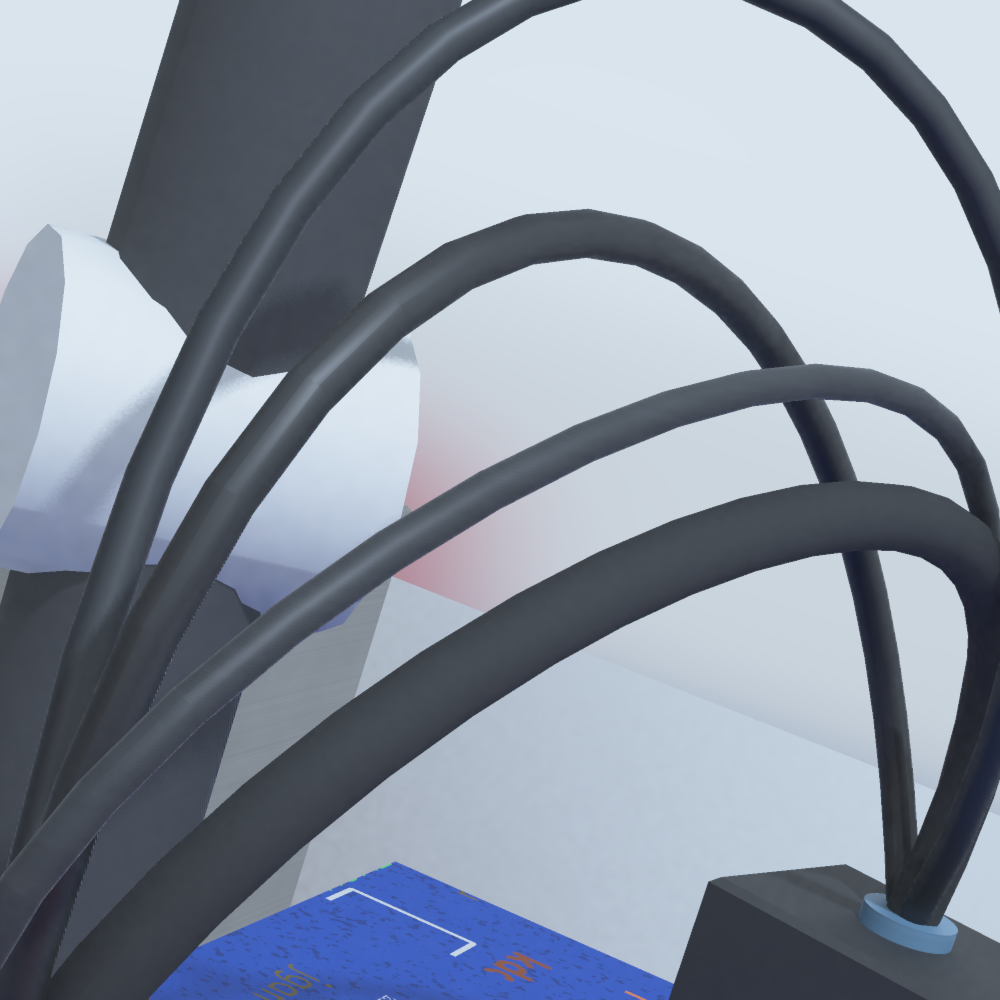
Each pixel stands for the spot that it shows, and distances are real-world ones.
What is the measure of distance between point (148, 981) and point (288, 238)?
0.419 feet

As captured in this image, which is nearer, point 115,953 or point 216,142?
point 115,953

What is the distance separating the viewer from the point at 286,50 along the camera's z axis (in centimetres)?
48.3

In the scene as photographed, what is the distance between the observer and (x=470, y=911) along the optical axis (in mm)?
878

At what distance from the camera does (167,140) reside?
19.56 inches

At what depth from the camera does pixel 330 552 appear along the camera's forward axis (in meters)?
0.51

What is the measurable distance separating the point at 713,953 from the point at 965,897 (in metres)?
3.52

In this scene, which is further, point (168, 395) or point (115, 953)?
point (168, 395)

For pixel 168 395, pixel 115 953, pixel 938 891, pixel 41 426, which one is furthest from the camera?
pixel 938 891

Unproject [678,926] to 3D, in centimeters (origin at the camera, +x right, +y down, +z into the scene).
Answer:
(25.0, 59.6, 337.8)

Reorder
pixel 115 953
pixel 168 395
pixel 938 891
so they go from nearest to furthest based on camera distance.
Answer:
pixel 115 953 < pixel 168 395 < pixel 938 891

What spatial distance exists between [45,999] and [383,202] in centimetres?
20.1

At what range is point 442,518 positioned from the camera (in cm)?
35.5

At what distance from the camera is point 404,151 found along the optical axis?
0.51m

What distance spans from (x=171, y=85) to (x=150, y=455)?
0.12 metres

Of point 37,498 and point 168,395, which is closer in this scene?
point 168,395

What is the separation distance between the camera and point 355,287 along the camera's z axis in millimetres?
512

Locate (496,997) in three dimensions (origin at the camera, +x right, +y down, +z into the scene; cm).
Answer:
(-0.1, 16.5, 80.1)

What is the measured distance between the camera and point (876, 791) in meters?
4.55

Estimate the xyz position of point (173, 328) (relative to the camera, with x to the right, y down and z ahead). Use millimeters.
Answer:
(-67, -35, 497)

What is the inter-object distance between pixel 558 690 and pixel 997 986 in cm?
398.7

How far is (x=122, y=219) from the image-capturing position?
50.8 cm

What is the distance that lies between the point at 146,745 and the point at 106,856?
201 millimetres
